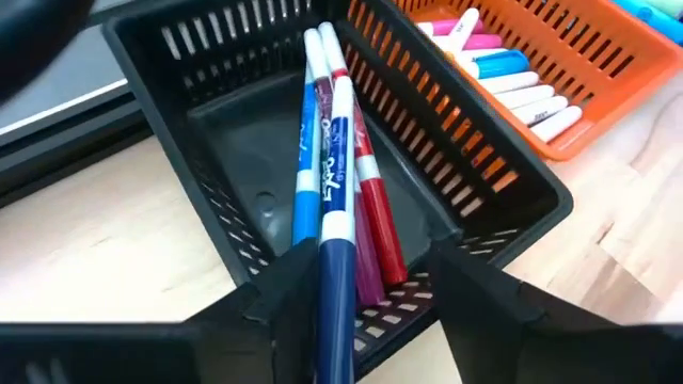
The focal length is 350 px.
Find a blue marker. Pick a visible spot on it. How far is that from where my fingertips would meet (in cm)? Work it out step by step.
Where the fingertips would meet: at (375, 255), depth ≈ 11.0 cm
Blue marker: at (335, 305), depth ≈ 9.5 cm
Forward = object depth - fingertip depth = 9.5 - 11.0 = -1.5 cm
Right of the fingertips ≈ -1.2 cm
Down from the fingertips ≈ 1.1 cm
Total distance = √(forward² + right² + down²) = √((-1.5)² + (-1.2)² + 1.1²) = 2.2 cm
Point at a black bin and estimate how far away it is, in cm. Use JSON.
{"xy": [209, 52], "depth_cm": 16.8}
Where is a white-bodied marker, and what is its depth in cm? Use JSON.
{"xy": [549, 128], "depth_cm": 19.4}
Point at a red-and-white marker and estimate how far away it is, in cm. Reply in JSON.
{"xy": [395, 272], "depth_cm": 14.2}
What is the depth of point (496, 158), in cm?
13.7
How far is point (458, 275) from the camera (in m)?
0.085
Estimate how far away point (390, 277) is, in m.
0.141
